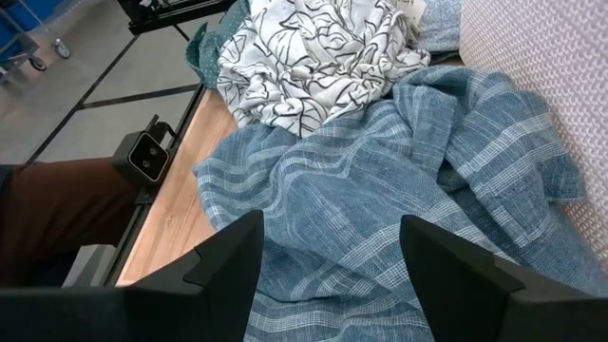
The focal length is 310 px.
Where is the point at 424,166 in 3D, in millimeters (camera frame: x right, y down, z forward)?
(68, -4, 177)

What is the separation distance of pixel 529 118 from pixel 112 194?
754 mm

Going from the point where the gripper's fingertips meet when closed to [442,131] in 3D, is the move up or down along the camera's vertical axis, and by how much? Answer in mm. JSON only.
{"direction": "up", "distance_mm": 43}

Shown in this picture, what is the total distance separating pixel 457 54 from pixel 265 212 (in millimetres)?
282

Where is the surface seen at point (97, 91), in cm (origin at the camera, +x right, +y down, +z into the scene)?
(-159.4, -62.6, 233.0)

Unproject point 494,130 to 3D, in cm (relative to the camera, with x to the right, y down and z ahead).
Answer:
(10.3, -2.3, 16.6)

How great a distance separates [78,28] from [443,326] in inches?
176.55

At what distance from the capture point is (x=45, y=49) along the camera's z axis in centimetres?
294.2

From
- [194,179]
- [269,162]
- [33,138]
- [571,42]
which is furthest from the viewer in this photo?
[33,138]

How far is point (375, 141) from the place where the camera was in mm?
197

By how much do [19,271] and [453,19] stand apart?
2.853 ft

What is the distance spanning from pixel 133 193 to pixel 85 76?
8.327 ft

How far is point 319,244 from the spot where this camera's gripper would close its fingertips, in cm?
5.3

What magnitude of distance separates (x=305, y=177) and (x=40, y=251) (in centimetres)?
72.6

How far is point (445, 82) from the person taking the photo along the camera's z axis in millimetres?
223

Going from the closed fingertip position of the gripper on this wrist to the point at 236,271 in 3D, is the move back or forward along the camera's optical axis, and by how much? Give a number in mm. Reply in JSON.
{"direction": "back", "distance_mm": 35}

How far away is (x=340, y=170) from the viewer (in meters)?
0.20

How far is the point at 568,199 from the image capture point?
0.523 feet

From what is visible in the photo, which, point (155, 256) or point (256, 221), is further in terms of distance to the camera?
point (155, 256)

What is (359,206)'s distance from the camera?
0.16 meters

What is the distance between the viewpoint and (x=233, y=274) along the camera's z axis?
0.07 metres

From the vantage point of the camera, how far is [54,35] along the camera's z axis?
3.04m

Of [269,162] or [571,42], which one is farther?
[269,162]

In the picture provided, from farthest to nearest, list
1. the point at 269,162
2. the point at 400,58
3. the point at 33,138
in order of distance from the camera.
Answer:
1. the point at 33,138
2. the point at 400,58
3. the point at 269,162

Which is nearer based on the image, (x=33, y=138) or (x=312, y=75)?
(x=312, y=75)

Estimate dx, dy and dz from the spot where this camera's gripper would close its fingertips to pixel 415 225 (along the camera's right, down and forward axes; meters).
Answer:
(0.023, -0.002, -0.014)

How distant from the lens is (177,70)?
7.100 feet
